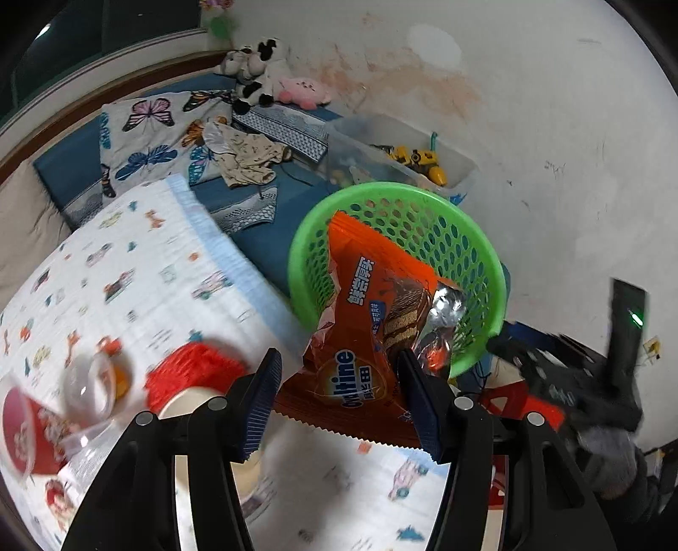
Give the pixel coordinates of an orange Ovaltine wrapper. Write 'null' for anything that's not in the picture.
364,339

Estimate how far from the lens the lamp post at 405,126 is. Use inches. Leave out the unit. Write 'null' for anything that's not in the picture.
null

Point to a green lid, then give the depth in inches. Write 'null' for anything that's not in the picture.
null

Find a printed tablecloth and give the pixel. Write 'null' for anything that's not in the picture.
140,271

